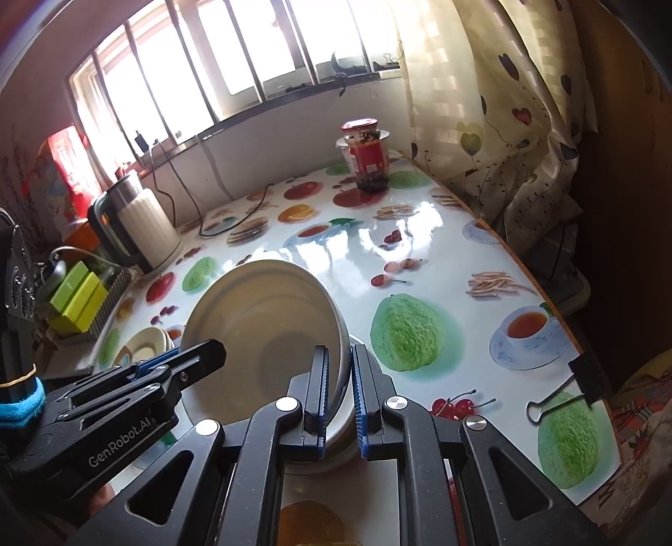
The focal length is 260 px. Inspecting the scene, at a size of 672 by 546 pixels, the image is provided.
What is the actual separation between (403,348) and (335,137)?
0.579 meters

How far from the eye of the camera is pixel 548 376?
6.42 inches

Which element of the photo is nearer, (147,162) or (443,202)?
(443,202)

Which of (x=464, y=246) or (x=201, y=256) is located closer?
(x=464, y=246)

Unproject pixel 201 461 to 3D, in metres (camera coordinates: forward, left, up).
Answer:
(0.048, 0.034, -0.045)

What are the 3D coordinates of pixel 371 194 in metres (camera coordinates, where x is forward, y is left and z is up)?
(0.463, -0.067, 0.171)

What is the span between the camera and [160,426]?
0.242ft

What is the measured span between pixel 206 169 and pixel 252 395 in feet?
2.232

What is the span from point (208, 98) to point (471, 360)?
772 millimetres

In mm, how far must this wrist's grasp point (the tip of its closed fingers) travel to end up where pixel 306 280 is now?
44

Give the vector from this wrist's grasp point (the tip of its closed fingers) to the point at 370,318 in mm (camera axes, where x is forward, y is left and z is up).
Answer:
(141, -35, 1)

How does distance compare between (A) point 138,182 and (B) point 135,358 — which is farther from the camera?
(A) point 138,182

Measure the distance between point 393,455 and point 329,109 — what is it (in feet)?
2.272

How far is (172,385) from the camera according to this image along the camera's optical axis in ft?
0.333

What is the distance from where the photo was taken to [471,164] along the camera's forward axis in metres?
0.459

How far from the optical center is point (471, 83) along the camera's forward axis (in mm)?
333

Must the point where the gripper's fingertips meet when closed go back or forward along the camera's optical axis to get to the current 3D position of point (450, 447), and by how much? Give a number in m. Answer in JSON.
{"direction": "back", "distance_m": 0.069}

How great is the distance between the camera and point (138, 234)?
0.434 metres

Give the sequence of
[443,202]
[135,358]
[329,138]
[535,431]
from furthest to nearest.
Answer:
[329,138], [443,202], [135,358], [535,431]

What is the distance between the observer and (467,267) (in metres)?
0.277

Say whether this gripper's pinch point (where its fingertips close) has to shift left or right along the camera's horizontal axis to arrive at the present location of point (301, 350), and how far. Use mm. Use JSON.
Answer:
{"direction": "left", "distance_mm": 21}

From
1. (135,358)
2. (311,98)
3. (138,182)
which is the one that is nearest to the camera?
(135,358)

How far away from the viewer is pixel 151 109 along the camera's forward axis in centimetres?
47.7

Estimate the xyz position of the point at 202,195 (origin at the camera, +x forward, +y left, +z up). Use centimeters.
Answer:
(65.2, 38.9, 26.3)

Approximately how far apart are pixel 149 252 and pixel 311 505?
56.6cm

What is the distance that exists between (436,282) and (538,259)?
47.1 cm

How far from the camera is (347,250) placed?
1.183 ft
